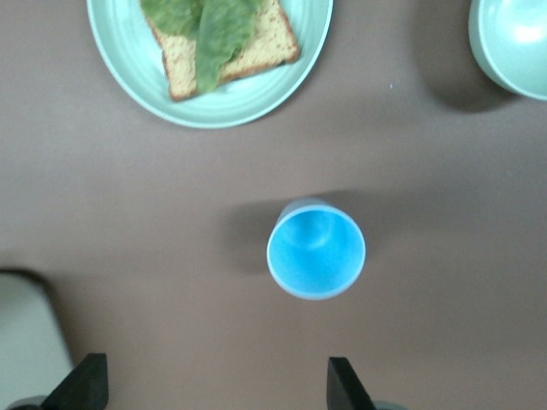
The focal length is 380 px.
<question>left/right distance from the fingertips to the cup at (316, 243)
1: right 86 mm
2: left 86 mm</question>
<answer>1</answer>
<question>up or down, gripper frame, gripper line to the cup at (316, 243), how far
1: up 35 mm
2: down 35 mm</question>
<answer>1</answer>
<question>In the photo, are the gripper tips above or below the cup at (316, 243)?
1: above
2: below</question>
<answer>2</answer>
